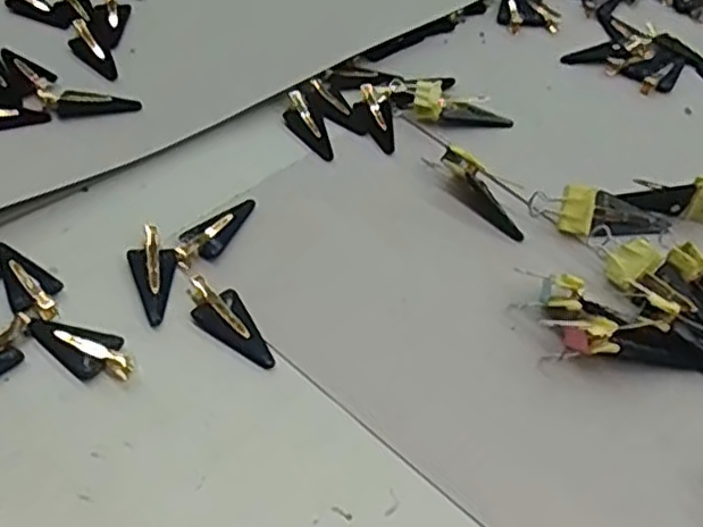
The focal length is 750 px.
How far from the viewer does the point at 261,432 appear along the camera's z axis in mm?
338

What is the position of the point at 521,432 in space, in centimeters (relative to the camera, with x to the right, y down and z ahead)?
(7.9, 7.8, 34.9)

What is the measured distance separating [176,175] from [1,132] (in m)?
0.112

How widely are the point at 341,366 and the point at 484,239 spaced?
4.92 inches

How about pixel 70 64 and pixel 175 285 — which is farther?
pixel 70 64

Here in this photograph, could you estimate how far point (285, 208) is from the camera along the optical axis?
17.23 inches

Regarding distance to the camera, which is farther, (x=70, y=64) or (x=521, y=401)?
(x=70, y=64)

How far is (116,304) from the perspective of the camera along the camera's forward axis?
14.69 inches

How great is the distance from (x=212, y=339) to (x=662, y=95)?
1.239ft

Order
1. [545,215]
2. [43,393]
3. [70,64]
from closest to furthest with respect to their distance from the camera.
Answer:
[43,393] < [545,215] < [70,64]

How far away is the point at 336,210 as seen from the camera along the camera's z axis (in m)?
0.444

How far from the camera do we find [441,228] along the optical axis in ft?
1.452

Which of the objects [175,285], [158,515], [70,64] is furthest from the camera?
[70,64]

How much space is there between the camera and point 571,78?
1.821 feet

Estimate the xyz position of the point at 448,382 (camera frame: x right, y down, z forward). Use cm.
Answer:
(4.7, 5.8, 36.9)

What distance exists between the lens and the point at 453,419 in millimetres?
356

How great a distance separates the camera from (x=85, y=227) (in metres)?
0.411

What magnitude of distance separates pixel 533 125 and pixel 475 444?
0.250 m

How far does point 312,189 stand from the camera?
17.84 inches

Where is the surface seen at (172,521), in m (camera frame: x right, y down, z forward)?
(-0.072, 0.104, 0.301)

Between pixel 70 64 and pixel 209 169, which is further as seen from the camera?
pixel 70 64

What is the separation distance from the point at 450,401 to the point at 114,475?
0.516 ft

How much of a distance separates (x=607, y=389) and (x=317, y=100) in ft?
0.882
